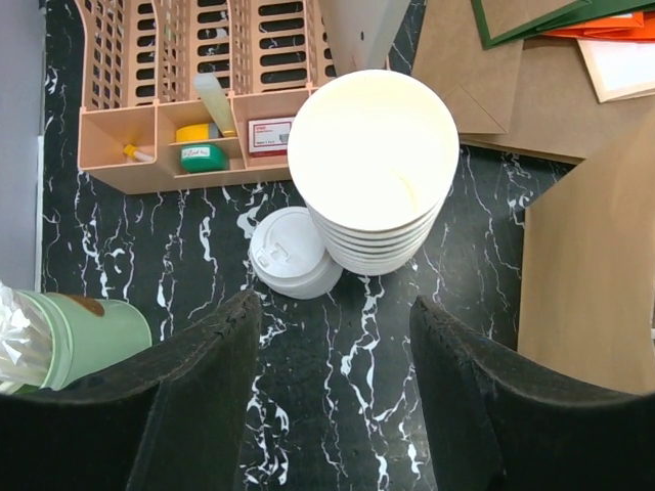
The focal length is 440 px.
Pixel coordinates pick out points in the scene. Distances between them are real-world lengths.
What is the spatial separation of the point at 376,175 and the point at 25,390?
1.022ft

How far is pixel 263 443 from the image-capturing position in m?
0.472

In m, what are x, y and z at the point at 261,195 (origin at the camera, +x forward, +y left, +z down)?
(0.523, 0.077, -0.058)

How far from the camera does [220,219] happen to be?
1.717 ft

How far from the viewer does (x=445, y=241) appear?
49.1 cm

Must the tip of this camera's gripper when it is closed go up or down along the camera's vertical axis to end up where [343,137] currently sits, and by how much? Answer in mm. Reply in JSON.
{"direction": "up", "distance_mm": 78}

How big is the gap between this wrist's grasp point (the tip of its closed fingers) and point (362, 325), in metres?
0.344

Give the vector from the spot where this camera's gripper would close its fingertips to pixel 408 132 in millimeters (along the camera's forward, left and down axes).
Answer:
(85, -41, -79)

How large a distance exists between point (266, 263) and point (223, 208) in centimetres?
12.1

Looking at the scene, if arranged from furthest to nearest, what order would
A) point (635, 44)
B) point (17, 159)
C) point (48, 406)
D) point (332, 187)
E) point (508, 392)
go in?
point (17, 159) > point (635, 44) > point (332, 187) > point (508, 392) > point (48, 406)

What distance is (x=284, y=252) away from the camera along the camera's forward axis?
0.447m

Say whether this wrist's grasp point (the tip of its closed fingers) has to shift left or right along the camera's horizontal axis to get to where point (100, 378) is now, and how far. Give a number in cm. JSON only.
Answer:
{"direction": "left", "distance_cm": 4.3}

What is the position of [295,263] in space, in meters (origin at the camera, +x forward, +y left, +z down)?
(0.440, 0.032, 0.018)

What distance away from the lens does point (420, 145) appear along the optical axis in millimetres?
231

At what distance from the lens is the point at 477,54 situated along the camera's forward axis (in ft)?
1.598

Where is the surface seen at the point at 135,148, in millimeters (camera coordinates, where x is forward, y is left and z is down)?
(528, 226, -114)

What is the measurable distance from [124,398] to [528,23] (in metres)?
0.527

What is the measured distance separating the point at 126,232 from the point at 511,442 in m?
0.542

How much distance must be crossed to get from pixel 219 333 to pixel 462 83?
1.516ft

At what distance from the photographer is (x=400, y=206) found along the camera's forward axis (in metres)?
0.224

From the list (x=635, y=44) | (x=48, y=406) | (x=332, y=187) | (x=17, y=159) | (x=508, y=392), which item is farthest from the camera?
(x=17, y=159)

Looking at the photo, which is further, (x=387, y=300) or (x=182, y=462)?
(x=387, y=300)

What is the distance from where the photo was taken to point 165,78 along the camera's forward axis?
498 millimetres

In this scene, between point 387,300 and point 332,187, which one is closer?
point 332,187

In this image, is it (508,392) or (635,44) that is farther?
(635,44)

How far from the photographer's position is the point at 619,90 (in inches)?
17.81

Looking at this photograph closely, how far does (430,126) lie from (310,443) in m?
0.368
